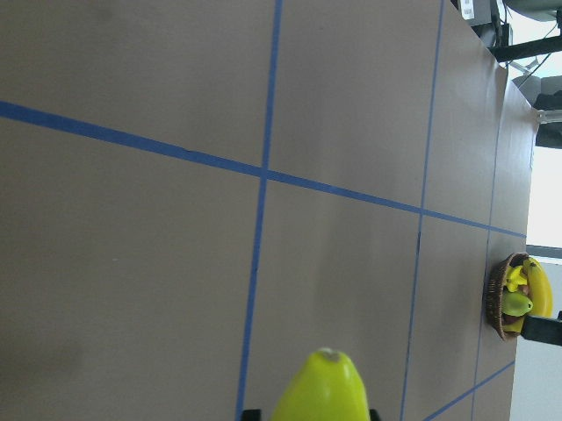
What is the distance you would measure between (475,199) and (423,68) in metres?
0.372

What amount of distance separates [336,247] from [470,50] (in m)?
0.580

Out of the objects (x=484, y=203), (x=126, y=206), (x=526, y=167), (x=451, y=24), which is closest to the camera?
(x=126, y=206)

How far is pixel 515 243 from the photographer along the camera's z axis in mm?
1195

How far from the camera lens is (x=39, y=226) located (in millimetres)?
277

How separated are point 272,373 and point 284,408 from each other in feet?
1.146

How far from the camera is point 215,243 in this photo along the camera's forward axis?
1.273 ft

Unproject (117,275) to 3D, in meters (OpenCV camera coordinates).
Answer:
(-0.129, 0.050, 0.320)

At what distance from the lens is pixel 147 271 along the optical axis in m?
0.339

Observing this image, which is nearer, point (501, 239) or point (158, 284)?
point (158, 284)

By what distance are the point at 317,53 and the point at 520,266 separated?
2.848ft

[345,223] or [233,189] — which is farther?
[345,223]

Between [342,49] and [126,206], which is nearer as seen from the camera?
[126,206]

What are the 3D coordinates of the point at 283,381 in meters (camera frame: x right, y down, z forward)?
(0.002, 0.197, 0.474)

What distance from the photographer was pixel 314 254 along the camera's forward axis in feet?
1.646

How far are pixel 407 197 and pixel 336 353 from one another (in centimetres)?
58.0

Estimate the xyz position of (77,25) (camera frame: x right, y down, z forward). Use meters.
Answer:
(-0.144, -0.132, 0.287)

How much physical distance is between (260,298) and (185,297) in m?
0.096

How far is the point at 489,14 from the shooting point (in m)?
1.027

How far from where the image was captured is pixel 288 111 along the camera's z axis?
45.1cm

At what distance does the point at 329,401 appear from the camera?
12.4 centimetres

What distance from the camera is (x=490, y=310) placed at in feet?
3.355

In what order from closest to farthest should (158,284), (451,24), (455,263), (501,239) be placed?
(158,284) → (451,24) → (455,263) → (501,239)
